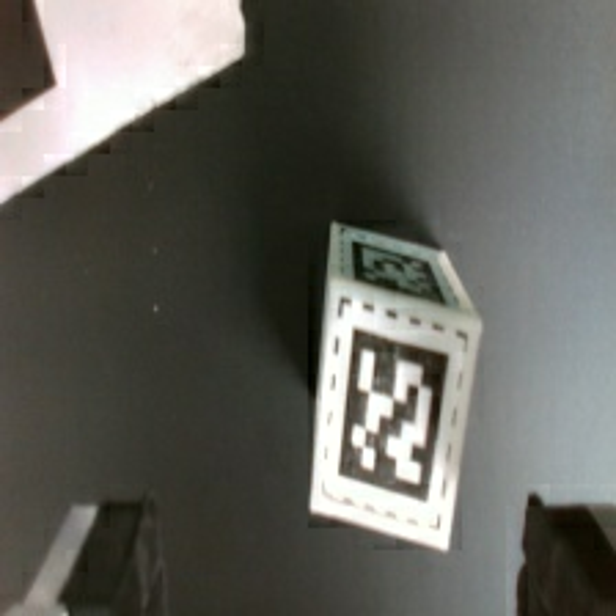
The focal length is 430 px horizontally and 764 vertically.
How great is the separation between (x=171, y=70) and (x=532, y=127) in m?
0.092

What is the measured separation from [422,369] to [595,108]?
0.062m

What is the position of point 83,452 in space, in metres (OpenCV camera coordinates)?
(-0.070, 0.026, 0.133)

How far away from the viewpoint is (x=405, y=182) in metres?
0.114

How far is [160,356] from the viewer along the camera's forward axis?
12.6 centimetres

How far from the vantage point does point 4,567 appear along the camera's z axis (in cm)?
14.2

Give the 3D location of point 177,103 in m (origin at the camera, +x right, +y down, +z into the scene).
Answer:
(-0.035, -0.029, 0.114)

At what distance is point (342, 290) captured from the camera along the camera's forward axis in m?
0.089

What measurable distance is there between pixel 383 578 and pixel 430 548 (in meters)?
0.015

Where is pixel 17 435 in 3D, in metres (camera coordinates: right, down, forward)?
(-0.090, 0.023, 0.133)

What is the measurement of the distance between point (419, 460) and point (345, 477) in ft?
0.053

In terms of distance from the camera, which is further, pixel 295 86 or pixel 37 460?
pixel 37 460

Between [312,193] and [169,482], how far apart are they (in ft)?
0.219

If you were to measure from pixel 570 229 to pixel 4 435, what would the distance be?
167 millimetres

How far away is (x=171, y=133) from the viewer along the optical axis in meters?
0.115

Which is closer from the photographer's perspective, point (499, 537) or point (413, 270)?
point (413, 270)

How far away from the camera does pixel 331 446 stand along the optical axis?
95 mm

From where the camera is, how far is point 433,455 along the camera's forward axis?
0.307ft

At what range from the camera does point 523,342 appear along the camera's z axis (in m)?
0.120

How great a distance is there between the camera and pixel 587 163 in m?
0.111

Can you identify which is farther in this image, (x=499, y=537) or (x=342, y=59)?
(x=499, y=537)
